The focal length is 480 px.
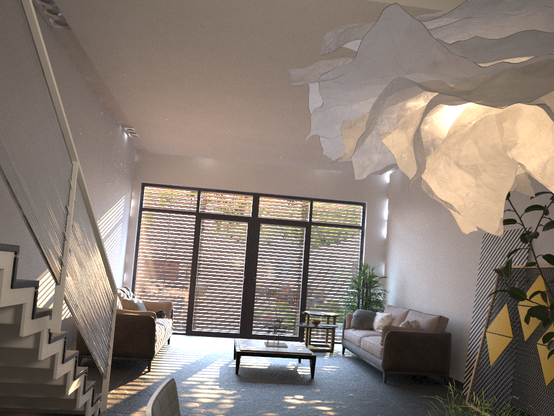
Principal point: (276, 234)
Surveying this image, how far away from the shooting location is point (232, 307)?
31.3 ft

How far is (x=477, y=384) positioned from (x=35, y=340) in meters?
4.88

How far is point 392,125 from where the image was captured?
1480 millimetres

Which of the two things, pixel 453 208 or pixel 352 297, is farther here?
pixel 352 297

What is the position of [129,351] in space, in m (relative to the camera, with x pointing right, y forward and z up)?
(-1.81, 5.87, -1.44)

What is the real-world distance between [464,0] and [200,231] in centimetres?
675

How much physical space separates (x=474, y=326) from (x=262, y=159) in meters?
4.80

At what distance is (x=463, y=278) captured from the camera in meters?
6.56

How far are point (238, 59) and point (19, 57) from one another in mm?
3057

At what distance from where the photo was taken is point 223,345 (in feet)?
27.6

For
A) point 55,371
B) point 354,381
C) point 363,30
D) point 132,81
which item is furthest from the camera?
point 354,381

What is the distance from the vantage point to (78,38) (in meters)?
4.60

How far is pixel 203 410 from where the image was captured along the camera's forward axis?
176 inches

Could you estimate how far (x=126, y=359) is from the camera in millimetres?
5898

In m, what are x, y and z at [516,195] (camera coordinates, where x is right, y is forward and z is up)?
(2.75, 5.51, 0.44)

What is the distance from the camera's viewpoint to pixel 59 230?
8.67ft

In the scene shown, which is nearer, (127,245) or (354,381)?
(354,381)

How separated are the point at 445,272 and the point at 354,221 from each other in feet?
10.2

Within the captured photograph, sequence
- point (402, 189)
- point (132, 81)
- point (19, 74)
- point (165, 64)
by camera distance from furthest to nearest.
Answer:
1. point (402, 189)
2. point (132, 81)
3. point (165, 64)
4. point (19, 74)

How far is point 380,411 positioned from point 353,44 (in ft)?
14.4

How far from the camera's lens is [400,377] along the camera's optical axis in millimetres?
6720

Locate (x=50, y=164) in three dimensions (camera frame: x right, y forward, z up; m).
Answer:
(-1.15, 2.42, 0.35)

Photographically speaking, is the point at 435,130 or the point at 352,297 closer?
the point at 435,130
